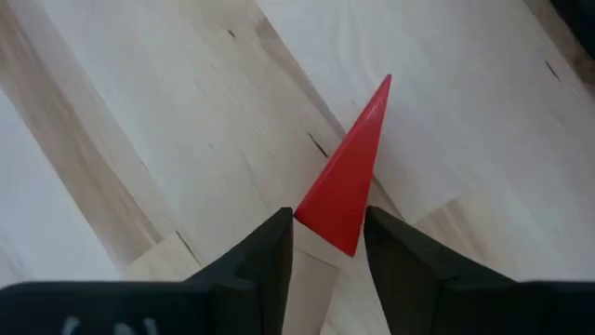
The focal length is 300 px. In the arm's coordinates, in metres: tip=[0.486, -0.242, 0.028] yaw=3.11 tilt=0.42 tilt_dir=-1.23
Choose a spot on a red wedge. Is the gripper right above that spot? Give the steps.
Red wedge: pixel (346, 175)
Where the gripper would land: (331, 220)
Offset right in the picture ~ 0.006 m
Offset up in the picture ~ 0.016 m
Picture right, in the arm's axes = (cos(yaw), sin(yaw)) = (cos(3.11), sin(3.11)) = (-1.000, 0.032)
Picture up, in the arm's axes = (-sin(yaw), cos(yaw)) = (-0.032, -1.000)
Move = offset right * picture right + offset up * picture up = 0.006 * (-1.000, 0.032) + 0.016 * (-0.032, -1.000) = (-0.007, -0.016) m
New position = tip + move = (0.486, -0.242) + (-0.007, -0.016) = (0.479, -0.258) m
Distance to move = sqrt((-0.007)**2 + (-0.016)**2) = 0.017 m
Lined up (within 0.02 m)? 0.017 < 0.02, so yes
